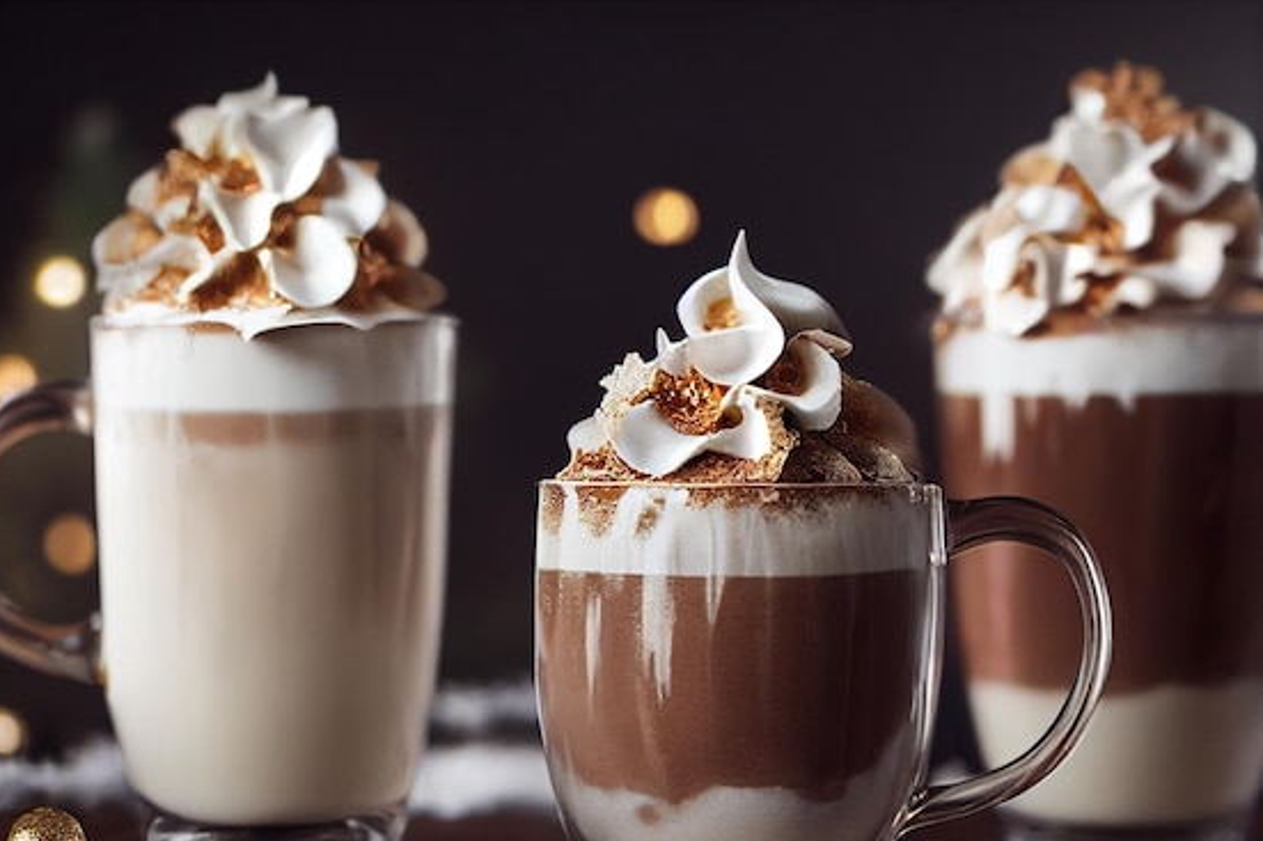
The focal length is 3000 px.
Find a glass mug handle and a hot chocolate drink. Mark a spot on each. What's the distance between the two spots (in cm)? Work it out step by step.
Glass mug handle: pixel (1087, 674), depth ≈ 64.0 cm
Hot chocolate drink: pixel (253, 500), depth ≈ 68.1 cm
Difference in the image plane ≈ 18.6 cm
Depth difference = 68.1 - 64.0 = 4.1 cm
Total distance = sqrt(difference in the image plane^2 + depth difference^2) = sqrt(18.6^2 + 4.1^2) = 19.0 cm
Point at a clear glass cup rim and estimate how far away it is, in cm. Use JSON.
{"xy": [762, 486], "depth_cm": 60.7}
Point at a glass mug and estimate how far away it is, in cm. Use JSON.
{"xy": [766, 686], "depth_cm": 60.8}
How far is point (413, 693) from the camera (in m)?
0.709
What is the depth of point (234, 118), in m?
0.708
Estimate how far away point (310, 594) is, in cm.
68.4
